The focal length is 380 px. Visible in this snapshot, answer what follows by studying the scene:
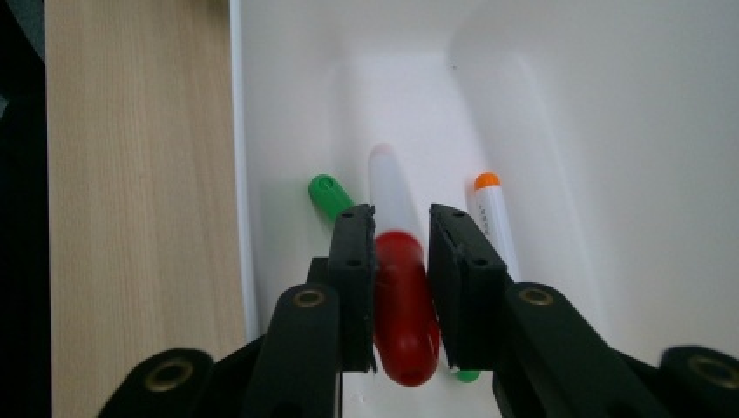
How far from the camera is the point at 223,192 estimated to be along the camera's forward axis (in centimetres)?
22.5

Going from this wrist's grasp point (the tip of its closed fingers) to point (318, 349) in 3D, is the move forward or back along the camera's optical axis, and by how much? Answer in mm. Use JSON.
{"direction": "back", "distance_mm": 55}

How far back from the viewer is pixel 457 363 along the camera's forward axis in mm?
77

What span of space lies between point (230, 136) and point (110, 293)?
0.362 feet

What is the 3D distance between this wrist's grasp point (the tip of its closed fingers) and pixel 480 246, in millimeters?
36

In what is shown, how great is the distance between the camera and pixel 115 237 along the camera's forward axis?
0.698ft

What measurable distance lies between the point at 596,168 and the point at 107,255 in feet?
0.931

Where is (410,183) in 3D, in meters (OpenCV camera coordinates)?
(0.025, -0.015, 0.229)

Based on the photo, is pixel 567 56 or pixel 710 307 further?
pixel 567 56

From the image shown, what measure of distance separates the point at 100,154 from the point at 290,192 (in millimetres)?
120

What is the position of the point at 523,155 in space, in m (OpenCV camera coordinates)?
(0.097, -0.033, 0.237)

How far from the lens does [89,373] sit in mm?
194

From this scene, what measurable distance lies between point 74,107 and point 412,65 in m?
0.214

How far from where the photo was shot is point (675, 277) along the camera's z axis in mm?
181

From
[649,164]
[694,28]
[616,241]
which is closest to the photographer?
[694,28]

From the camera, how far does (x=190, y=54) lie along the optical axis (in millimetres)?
247

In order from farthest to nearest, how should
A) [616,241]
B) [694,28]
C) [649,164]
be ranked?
[616,241], [649,164], [694,28]

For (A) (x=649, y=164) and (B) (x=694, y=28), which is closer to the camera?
(B) (x=694, y=28)

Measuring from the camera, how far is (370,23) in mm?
226

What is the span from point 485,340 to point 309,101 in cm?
18.5

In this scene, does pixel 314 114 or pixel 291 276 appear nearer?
pixel 291 276

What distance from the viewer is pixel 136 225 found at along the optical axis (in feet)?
0.707

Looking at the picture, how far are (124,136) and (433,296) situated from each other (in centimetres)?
22.3

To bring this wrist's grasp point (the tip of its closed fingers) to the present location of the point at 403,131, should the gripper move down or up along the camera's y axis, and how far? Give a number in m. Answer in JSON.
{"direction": "up", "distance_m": 0.055}

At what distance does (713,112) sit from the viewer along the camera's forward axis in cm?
15.6

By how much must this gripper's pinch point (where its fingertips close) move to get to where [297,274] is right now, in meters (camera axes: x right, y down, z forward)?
(-0.048, 0.030, 0.097)

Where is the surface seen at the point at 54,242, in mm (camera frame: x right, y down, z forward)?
(-175, 19, 210)
